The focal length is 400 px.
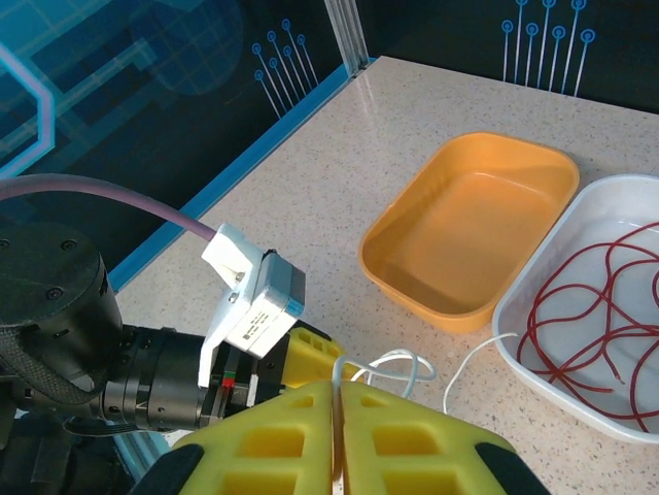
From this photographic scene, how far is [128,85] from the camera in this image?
57.3 cm

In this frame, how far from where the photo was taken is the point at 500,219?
491 mm

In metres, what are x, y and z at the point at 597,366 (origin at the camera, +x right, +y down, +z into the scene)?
(0.246, 0.106, 0.367)

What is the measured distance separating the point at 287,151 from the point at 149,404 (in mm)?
550

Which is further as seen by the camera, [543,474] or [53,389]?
[543,474]

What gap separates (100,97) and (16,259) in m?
0.472

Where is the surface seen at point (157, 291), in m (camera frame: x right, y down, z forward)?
(-0.262, 0.060, 0.605)

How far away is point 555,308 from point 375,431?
0.406 m

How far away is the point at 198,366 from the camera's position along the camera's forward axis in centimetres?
23.1

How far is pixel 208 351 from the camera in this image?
214mm

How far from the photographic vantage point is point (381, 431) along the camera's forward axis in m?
0.070

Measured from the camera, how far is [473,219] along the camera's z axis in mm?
503

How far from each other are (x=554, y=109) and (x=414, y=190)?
0.264 meters

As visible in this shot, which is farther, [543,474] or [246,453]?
[543,474]

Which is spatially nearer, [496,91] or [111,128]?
[111,128]

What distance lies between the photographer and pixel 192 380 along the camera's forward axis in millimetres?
227

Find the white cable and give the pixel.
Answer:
(337, 369)

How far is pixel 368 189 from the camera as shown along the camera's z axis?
59.3 centimetres
